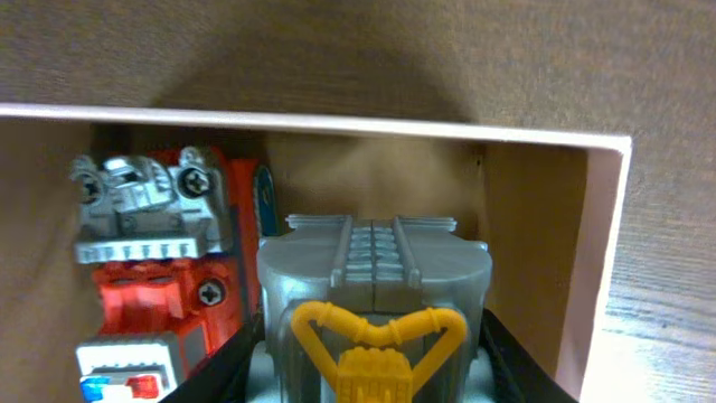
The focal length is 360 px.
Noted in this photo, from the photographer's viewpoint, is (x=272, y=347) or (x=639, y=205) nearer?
(x=272, y=347)

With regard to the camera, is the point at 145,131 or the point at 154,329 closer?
the point at 154,329

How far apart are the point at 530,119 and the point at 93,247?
7.82 inches

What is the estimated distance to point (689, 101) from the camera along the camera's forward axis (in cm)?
17.7

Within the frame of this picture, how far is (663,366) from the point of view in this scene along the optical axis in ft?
0.655

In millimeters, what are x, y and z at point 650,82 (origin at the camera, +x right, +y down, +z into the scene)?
(145, -58, 177)

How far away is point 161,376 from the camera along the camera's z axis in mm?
117

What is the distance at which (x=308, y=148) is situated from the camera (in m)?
0.186

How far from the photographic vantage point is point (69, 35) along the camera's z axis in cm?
18.5

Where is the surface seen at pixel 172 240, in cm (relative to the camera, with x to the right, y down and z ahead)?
(-6.5, 1.4, 12.9)

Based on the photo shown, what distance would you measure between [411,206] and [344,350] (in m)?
0.127

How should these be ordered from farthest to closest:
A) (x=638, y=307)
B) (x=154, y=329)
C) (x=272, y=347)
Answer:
(x=638, y=307)
(x=154, y=329)
(x=272, y=347)

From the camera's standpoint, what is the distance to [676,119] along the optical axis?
17.9 centimetres

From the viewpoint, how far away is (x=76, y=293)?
0.540ft

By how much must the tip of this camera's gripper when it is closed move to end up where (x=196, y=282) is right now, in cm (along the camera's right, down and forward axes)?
(-5.9, -0.4, 4.1)

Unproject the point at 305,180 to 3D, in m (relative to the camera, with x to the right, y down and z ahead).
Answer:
(-0.025, -0.010, 0.189)

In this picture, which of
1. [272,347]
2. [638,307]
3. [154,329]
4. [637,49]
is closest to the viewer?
[272,347]

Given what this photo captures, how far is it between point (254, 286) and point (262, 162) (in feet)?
0.208

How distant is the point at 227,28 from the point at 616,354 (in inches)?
10.68

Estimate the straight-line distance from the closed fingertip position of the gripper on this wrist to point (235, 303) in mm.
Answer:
71

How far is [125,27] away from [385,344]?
204 millimetres

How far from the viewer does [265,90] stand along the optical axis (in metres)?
0.185

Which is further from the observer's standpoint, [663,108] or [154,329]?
[663,108]

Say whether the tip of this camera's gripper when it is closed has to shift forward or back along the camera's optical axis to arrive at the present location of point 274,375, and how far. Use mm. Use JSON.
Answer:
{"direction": "back", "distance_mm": 21}

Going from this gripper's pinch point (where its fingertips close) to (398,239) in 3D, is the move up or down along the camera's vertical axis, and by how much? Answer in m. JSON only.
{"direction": "up", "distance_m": 0.025}

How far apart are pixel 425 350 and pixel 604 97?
0.572ft

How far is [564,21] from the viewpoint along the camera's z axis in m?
0.174
